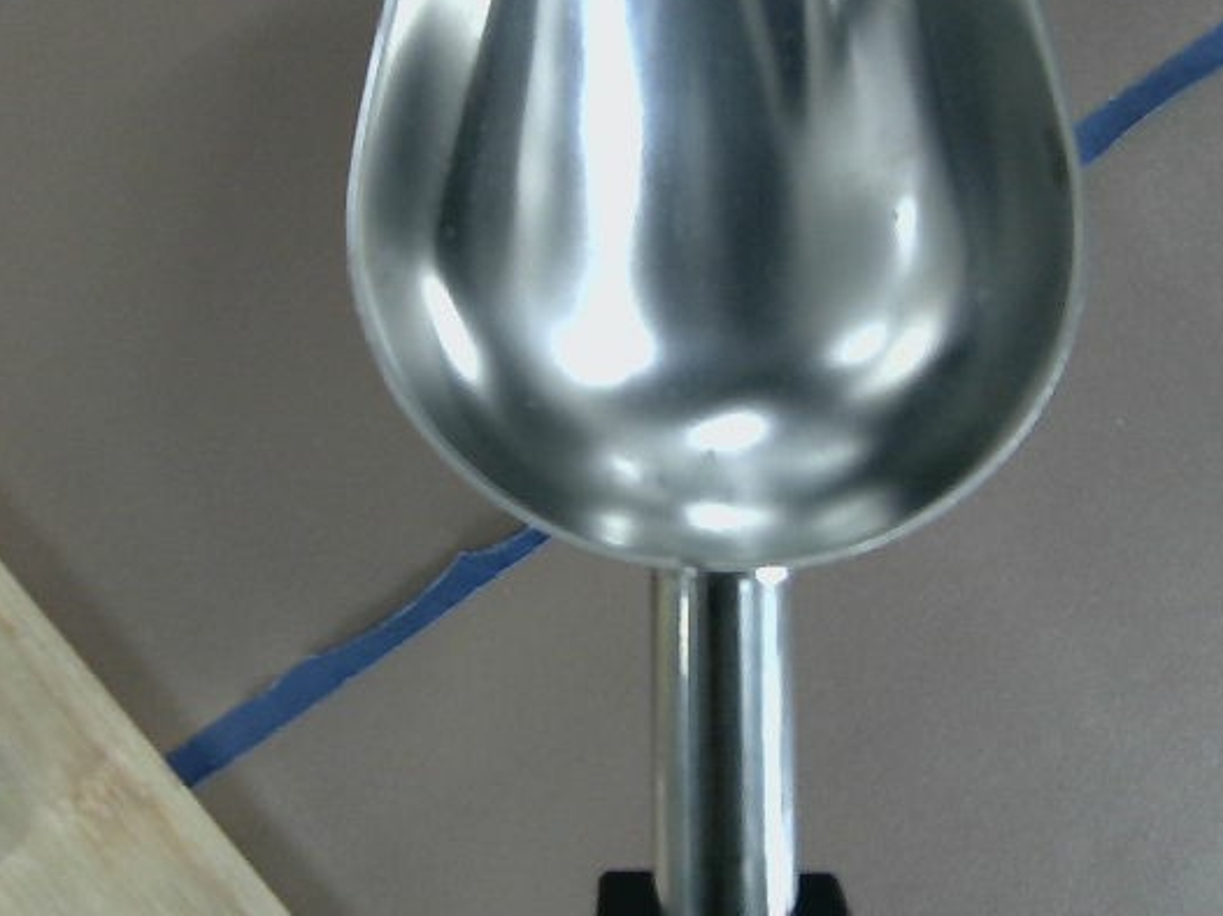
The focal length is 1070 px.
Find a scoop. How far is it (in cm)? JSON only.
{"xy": [714, 217], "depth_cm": 13.5}
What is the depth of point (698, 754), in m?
0.113
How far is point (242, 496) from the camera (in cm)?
25.5
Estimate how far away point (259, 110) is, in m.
0.259
